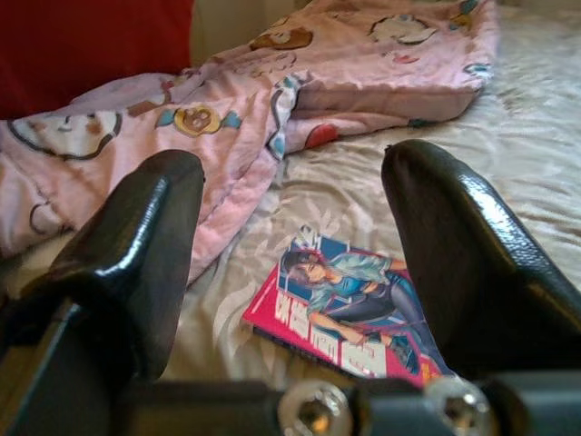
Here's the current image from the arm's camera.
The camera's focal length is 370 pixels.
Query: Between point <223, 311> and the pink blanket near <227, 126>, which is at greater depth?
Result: The pink blanket near <227, 126>.
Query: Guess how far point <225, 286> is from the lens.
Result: Approx. 0.398 m.
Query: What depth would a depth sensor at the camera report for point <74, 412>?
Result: Approx. 0.054 m.
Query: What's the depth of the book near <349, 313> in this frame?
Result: Approx. 0.360 m.
